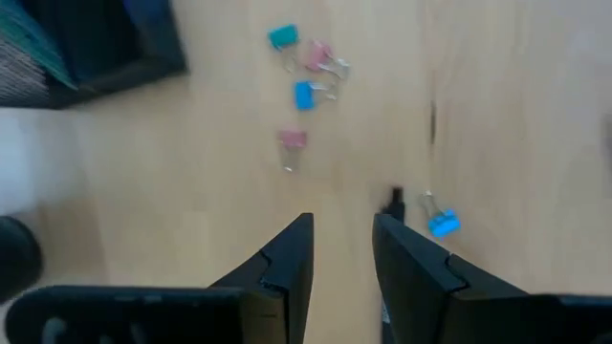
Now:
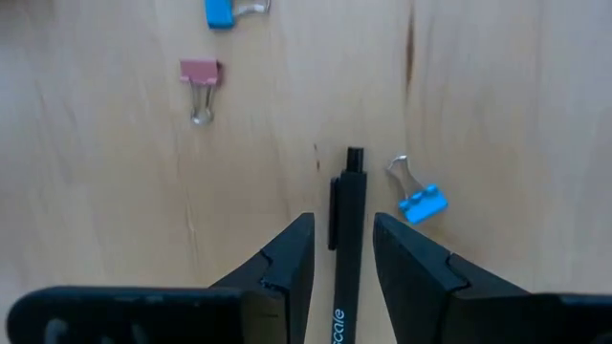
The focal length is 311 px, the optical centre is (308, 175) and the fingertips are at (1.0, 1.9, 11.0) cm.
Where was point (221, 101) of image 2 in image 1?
[304, 156]
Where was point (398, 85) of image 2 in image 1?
[425, 145]
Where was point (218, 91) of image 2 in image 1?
[303, 150]
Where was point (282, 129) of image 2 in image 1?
[346, 175]
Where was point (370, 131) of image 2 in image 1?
[407, 176]
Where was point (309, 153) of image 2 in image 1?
[364, 191]
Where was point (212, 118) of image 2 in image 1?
[298, 167]
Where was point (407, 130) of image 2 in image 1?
[432, 175]
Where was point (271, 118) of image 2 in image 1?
[338, 167]
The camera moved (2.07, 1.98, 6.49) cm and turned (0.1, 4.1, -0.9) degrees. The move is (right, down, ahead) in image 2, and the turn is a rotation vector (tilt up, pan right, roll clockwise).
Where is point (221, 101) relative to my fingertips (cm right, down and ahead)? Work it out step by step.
In image 1: (304, 156)
Lens distortion: small
Corrected for the turn = (304, 156) rotated by (-0.1, -4.1, 0.9) degrees = (282, 156)
Disparity in x = 282 - 221 = 61 px
Pixels from centre = 282 - 308 = -26 px
Depth = (focal length * move right - pixels from centre * move ahead) / disparity = (311 * 2.07 - (-26) * 6.49) / 61 = (643.77 - (-168.74)) / 61 = 812.51 / 61 = 13.3 cm
Right of the camera = (x - centre x) * depth / focal length = (221 - 308) * 13.3 / 311 = -3.7 cm
Down from the camera = (y - centre y) * depth / focal length = (101 - 175) * 13.3 / 311 = -3.2 cm
From the fingertips = (right, down, depth) - fingertips = (-3.7, -3.2, 13.3) - (1.0, 1.9, 11.0) = (-4.7, -5.1, 2.3) cm
Is that point where the fingertips would close? no
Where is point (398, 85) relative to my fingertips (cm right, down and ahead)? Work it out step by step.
In image 1: (425, 145)
Lens distortion: small
Corrected for the turn = (425, 145) rotated by (-0.1, -4.1, 0.9) degrees = (401, 148)
Disparity in y = 148 - 85 = 63 px
Pixels from centre = 148 - 175 = -27 px
Depth = (focal length * move down - pixels from centre * move ahead) / disparity = (311 * 1.98 - (-27) * 6.49) / 63 = (615.78 - (-175.23)) / 63 = 791.01 / 63 = 12.6 cm
Right of the camera = (x - centre x) * depth / focal length = (398 - 308) * 12.6 / 311 = 3.6 cm
Down from the camera = (y - centre y) * depth / focal length = (85 - 175) * 12.6 / 311 = -3.6 cm
From the fingertips = (right, down, depth) - fingertips = (3.6, -3.6, 12.6) - (1.0, 1.9, 11.0) = (2.6, -5.5, 1.6) cm
Is that point where the fingertips would close? no
